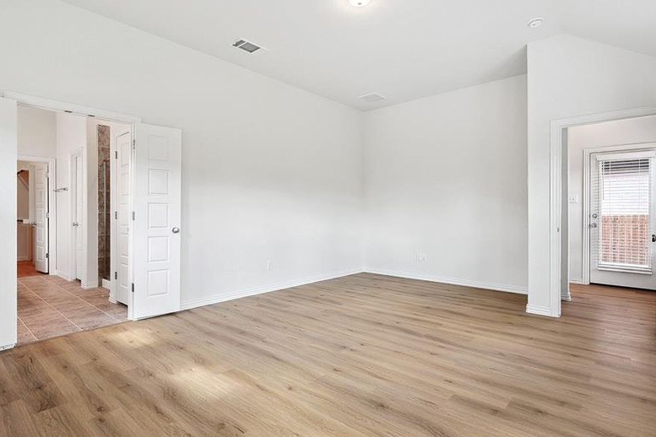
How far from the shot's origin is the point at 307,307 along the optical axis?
4.52 m

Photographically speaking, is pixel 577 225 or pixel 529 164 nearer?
pixel 529 164

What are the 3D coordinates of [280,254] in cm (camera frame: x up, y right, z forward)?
(-55, -74, 563)

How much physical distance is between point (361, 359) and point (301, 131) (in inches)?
160

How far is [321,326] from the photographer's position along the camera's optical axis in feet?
12.3

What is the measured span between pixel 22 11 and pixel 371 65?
3.77 m

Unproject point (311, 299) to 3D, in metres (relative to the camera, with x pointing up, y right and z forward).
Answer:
(-1.10, -0.23, 4.91)

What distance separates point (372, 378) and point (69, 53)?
4.04m

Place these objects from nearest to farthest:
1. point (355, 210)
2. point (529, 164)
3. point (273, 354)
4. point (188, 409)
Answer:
point (188, 409) → point (273, 354) → point (529, 164) → point (355, 210)

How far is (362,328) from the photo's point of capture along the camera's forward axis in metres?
3.70

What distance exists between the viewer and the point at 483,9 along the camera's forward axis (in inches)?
138

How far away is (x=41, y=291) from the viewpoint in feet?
17.5

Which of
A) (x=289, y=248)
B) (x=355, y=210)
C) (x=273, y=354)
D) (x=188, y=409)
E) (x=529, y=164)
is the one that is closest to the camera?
(x=188, y=409)

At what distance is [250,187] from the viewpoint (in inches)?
203

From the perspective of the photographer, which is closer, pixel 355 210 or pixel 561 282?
pixel 561 282

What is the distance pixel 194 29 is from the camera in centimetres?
393

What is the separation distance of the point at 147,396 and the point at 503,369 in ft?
8.20

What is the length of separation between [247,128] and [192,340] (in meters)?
2.99

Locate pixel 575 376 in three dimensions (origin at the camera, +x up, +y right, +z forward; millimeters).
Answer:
(-1130, 1766, 2635)

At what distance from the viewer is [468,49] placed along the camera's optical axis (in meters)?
4.39

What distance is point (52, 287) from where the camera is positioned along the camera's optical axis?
18.5ft

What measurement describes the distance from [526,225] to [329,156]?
3.32 m

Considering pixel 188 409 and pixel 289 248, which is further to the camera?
pixel 289 248
